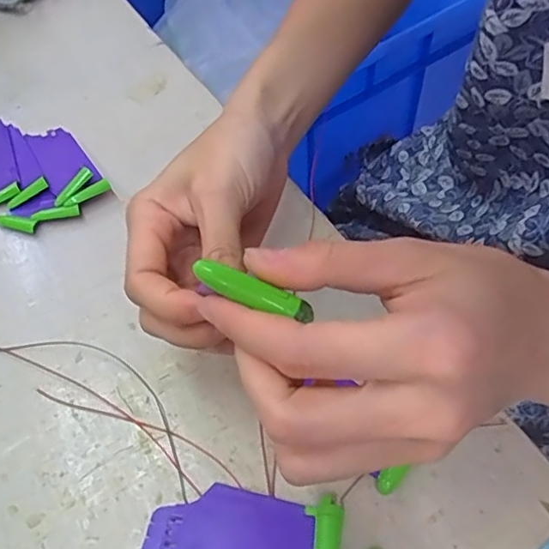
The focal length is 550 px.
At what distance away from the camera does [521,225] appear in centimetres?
33.5

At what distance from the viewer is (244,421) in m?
0.293

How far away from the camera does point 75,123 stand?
0.409 m

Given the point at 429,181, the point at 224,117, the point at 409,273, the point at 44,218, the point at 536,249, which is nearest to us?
the point at 409,273

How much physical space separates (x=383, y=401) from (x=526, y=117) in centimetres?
20.2

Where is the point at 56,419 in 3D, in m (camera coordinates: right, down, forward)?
(-0.118, 0.079, 0.293)

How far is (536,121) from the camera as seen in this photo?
11.80 inches

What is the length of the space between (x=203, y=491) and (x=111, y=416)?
0.065 meters

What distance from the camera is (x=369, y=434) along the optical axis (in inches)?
6.75

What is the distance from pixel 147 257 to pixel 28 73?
0.953 ft

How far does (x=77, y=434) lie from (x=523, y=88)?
0.947ft

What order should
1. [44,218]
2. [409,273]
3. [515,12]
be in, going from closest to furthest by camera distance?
[409,273]
[515,12]
[44,218]

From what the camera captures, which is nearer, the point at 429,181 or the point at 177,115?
the point at 177,115

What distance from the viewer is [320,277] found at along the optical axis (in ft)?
0.632

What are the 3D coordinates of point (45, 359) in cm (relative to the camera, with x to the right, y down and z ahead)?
(-13.1, 4.9, 31.1)

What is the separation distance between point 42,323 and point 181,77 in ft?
0.721

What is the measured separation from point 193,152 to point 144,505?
0.177 m

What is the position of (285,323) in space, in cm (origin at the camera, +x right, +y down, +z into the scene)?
(0.3, 1.6, 17.8)

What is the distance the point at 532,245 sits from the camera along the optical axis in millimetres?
326

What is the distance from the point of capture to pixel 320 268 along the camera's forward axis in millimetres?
192

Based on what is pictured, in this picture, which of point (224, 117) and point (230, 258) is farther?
point (224, 117)

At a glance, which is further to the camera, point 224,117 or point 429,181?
point 429,181

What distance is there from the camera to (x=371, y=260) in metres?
0.196
